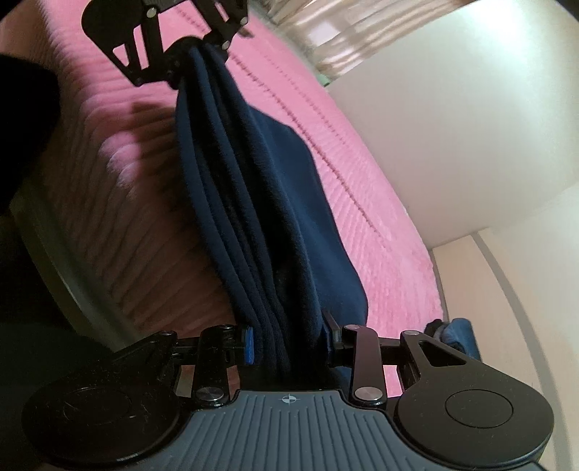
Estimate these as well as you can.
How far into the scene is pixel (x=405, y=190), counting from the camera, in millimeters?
Around 1557 millimeters.
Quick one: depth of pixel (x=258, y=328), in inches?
4.3 inches, roughly.
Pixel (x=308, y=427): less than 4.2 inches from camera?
yes
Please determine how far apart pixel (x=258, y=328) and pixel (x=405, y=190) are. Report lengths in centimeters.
They're about 166.6 centimeters apart.
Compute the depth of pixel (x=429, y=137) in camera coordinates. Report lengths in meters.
That's 1.366 meters.
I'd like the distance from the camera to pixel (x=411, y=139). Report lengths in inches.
The depth is 55.6 inches.
